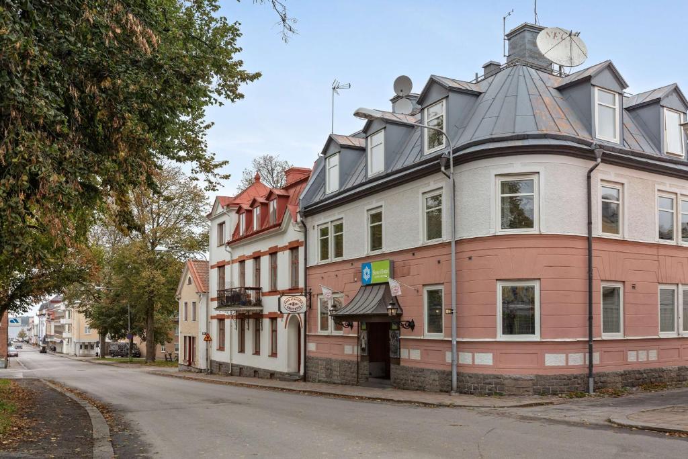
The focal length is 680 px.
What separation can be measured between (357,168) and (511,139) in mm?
9014

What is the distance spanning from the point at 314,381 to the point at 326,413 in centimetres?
1274

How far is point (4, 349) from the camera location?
6375 cm

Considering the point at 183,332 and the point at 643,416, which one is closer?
the point at 643,416

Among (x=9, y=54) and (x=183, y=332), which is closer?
(x=9, y=54)

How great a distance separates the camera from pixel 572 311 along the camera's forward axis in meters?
18.0

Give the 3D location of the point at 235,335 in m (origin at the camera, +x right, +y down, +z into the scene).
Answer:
(-6.00, 5.83, 37.47)

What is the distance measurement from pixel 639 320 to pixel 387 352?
8.74 m

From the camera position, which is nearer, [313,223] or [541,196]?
[541,196]

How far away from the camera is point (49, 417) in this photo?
14914 mm

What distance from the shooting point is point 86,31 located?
10484 mm

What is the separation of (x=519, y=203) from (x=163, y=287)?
1565 inches

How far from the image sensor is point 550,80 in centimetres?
2088

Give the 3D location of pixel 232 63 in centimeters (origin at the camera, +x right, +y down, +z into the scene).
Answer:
(-293, -437, 1784)

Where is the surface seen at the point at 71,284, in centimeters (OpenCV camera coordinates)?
(-1158, 234, 2880)

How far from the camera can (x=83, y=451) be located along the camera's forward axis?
34.4 ft

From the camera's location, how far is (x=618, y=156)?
19.0 meters

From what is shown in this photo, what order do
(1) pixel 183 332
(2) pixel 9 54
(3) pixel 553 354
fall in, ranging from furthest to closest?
1. (1) pixel 183 332
2. (3) pixel 553 354
3. (2) pixel 9 54

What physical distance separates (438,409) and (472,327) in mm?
3271

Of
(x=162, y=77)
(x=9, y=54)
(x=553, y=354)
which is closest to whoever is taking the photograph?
(x=9, y=54)

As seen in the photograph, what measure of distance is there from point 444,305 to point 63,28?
12.9 m

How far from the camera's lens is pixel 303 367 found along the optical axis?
28703 mm

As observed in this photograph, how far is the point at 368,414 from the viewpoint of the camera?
1480 cm
